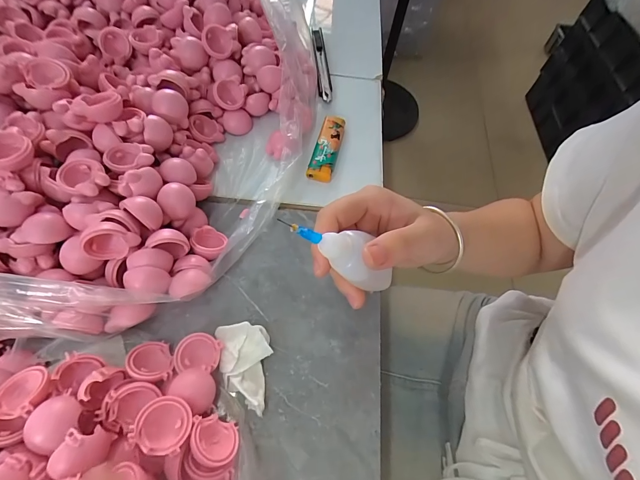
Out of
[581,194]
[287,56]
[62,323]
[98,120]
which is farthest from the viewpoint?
[287,56]

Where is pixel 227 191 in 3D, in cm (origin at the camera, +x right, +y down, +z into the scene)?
(-8.6, -4.5, 30.9)

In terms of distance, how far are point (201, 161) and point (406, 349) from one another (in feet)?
1.080

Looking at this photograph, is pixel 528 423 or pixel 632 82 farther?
pixel 632 82

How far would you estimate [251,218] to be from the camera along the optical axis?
0.967 feet

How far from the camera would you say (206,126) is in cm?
32.6

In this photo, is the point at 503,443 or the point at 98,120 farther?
the point at 503,443

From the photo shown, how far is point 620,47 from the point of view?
3.672ft

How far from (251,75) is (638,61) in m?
1.399

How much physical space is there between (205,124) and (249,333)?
209 millimetres

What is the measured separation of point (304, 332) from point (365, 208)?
106mm

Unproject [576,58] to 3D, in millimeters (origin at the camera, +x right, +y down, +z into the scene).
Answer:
(978, -691, 1268)

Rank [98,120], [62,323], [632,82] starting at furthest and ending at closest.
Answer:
[632,82]
[98,120]
[62,323]

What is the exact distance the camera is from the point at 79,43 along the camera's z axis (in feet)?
1.061

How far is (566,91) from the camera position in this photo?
133.3cm

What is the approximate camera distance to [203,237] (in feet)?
0.878

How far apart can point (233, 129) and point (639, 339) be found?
0.354 m

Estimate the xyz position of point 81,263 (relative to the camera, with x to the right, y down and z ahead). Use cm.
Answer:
(-16.2, 1.6, 22.6)

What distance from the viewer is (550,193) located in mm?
332

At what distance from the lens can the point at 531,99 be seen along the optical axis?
1.539 meters

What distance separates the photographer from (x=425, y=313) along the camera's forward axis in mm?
447

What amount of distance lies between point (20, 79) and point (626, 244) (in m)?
0.464

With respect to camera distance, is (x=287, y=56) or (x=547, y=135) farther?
(x=547, y=135)
